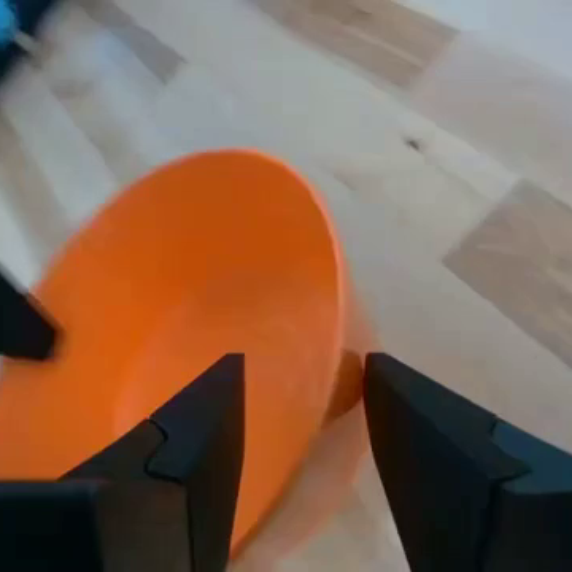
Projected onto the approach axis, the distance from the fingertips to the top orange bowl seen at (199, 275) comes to 6.6 cm.
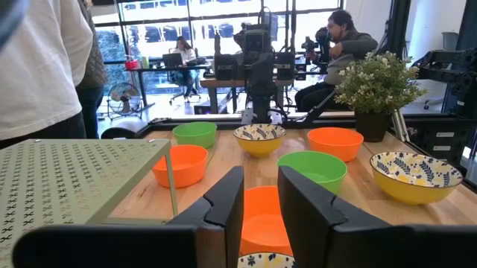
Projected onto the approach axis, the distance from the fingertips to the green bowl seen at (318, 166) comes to 31.7 cm.
